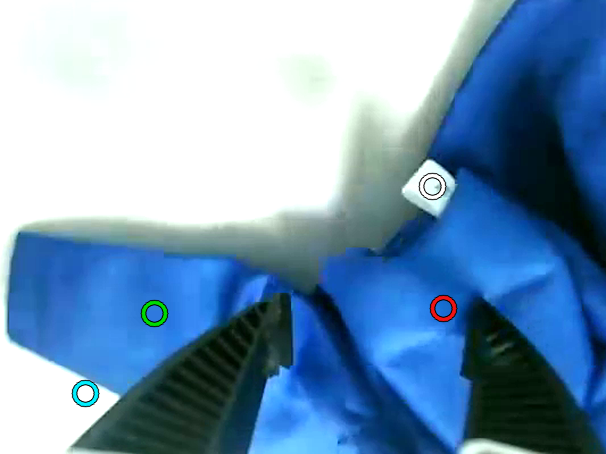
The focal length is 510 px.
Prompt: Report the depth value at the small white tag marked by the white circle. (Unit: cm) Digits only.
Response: 15.0

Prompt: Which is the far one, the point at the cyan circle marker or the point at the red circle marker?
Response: point at the cyan circle marker

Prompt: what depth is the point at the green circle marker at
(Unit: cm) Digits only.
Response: 17.6

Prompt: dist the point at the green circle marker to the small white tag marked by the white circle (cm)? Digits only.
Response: 10.2

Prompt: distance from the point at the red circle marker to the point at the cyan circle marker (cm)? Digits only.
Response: 14.6

